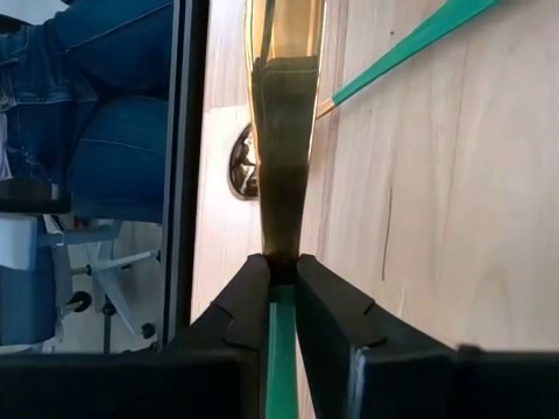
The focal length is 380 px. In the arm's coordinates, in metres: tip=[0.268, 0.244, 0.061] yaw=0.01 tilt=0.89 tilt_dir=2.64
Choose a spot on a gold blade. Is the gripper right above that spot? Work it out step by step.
Gold blade: pixel (284, 175)
Spot straight below the gripper: (383, 258)
Error right in the image ≈ 0.012 m (as if seen from straight overhead; perspective puts the point's pixel left of the landing spot)
Error up in the image ≈ 0.026 m
Image right, in the arm's axes = (cos(yaw), sin(yaw)) = (cos(0.01), sin(0.01)) = (1.000, 0.010)
Image up, in the arm's axes = (-sin(yaw), cos(yaw)) = (-0.010, 1.000)
Move = error right × image right + error up × image up = 0.012 × (1.000, 0.010) + 0.026 × (-0.010, 1.000) = (0.012, 0.026) m
New position = tip + move = (0.268, 0.244) + (0.012, 0.026) = (0.280, 0.270) m
Length of the move = √(0.012² + 0.026²) = 0.029 m
Lined up (within 0.02 m)? 0.029 ≥ 0.02, so no
